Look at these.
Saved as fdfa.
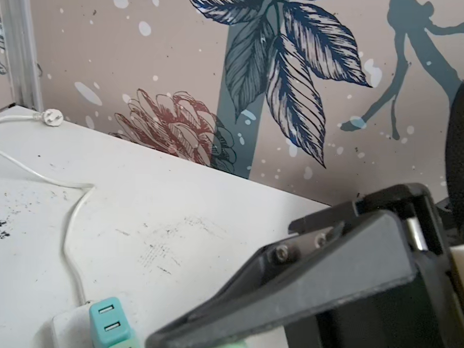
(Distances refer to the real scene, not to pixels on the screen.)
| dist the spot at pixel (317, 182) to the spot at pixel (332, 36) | 257 millimetres |
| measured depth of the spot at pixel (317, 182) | 682 millimetres |
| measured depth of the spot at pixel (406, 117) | 577 millimetres |
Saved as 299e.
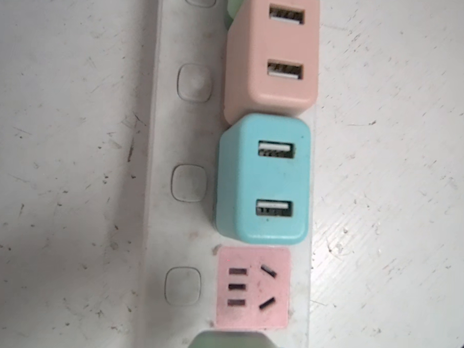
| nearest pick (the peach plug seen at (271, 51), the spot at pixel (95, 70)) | the peach plug seen at (271, 51) |
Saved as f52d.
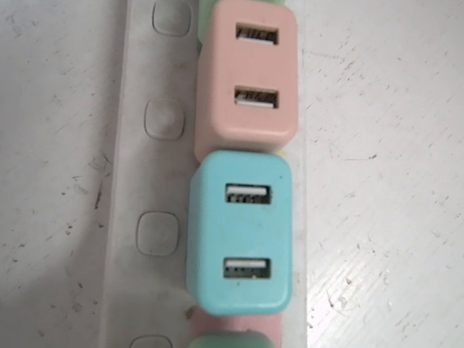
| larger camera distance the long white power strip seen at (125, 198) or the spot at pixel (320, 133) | the spot at pixel (320, 133) |
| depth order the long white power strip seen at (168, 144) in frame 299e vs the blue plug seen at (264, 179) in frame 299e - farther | the long white power strip |
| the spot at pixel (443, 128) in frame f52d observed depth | 194 millimetres |
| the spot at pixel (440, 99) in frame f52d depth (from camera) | 197 millimetres |
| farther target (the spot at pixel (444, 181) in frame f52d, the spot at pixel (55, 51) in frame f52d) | the spot at pixel (444, 181) in frame f52d |
